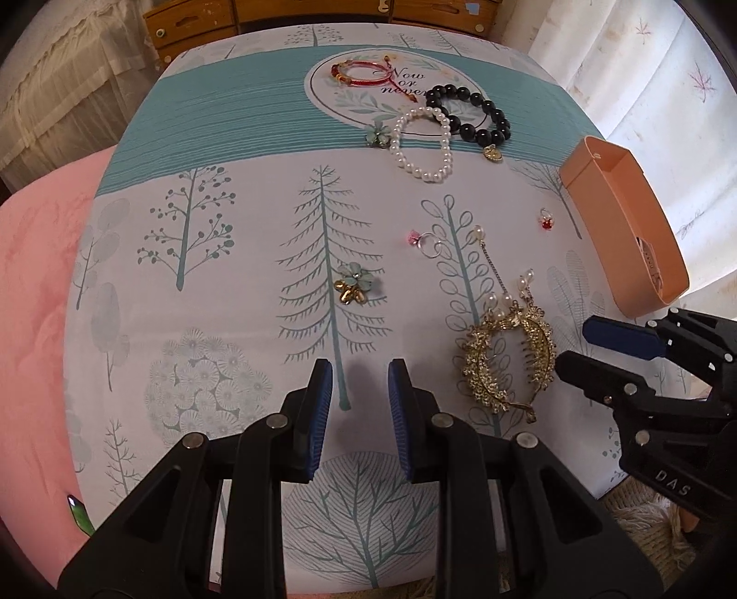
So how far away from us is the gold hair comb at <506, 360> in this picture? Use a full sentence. The gold hair comb at <506, 360> has a depth from the camera of 15.6 centimetres.
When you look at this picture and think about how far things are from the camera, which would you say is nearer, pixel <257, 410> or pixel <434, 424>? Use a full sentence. Looking at pixel <257, 410> and pixel <434, 424>, the camera sits closer to pixel <434, 424>.
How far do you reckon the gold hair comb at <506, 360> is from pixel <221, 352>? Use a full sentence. In the real scene, the gold hair comb at <506, 360> and pixel <221, 352> are separated by 17.3 centimetres, point to point.
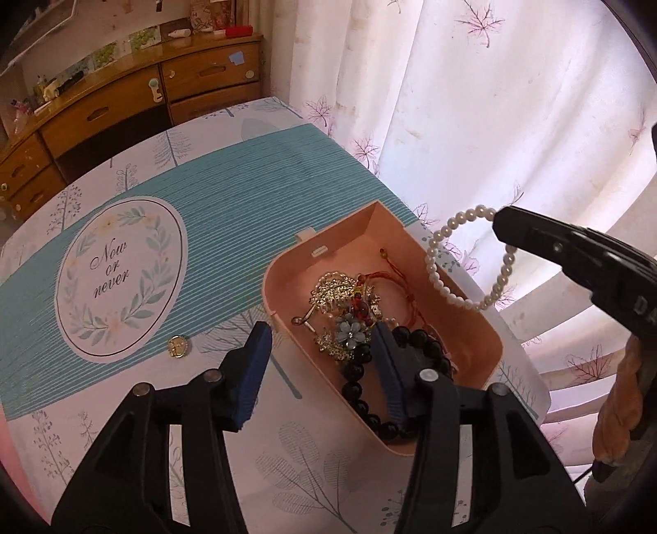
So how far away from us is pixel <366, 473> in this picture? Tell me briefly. Pixel <366, 473> has a depth from the camera of 14.3 centimetres.
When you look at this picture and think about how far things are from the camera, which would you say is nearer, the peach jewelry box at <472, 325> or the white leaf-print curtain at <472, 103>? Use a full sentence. Looking at the peach jewelry box at <472, 325> and the white leaf-print curtain at <472, 103>, the camera sits closer to the peach jewelry box.
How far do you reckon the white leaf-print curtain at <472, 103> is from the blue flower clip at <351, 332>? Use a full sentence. In the real scene, the white leaf-print curtain at <472, 103> and the blue flower clip at <351, 332> are separated by 30.9 centimetres, point to point.
